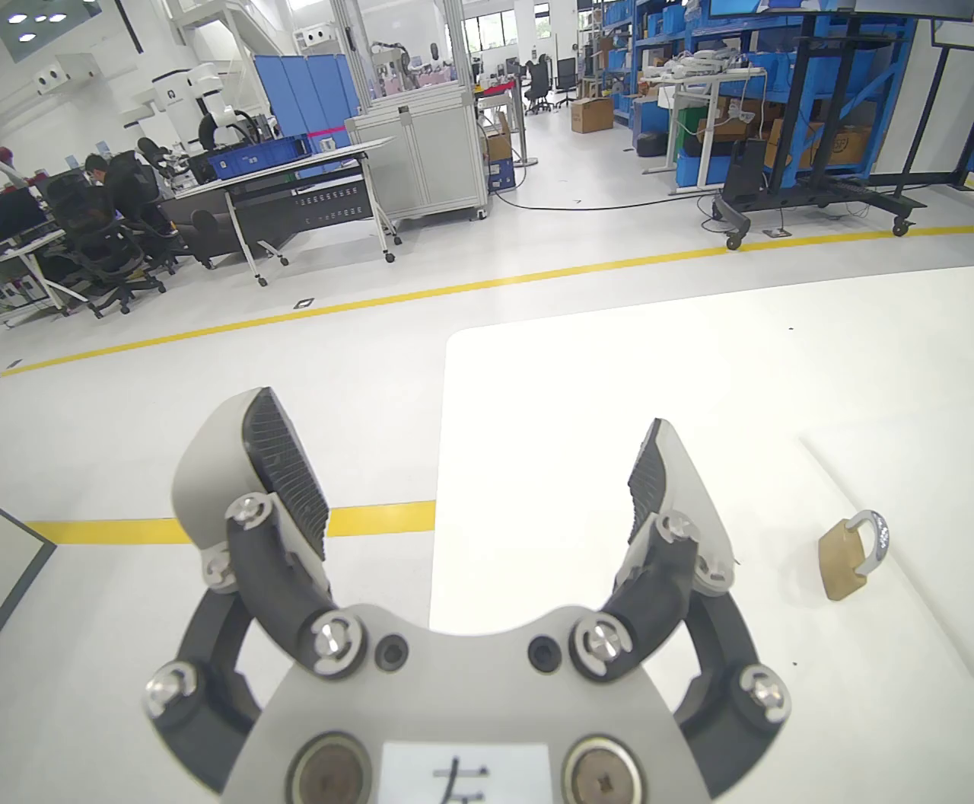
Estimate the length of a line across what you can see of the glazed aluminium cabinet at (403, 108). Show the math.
Actual size ≈ 81.8 cm
Endpoints: (358, 114), (474, 100)
Size in the image = √((474 - 358)² + (114 - 100)²) = 117 px
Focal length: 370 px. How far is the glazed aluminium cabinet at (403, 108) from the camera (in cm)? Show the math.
Depth = focal length × actual size / size in the image = 370 × 81.8 / 117 = 258.7 cm
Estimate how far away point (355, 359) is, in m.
1.714
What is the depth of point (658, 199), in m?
2.663
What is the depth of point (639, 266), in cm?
196.2
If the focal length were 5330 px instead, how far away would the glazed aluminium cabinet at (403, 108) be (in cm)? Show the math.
Depth = focal length × actual size / size in the image = 5330 × 81.8 / 117 = 3726.4 cm
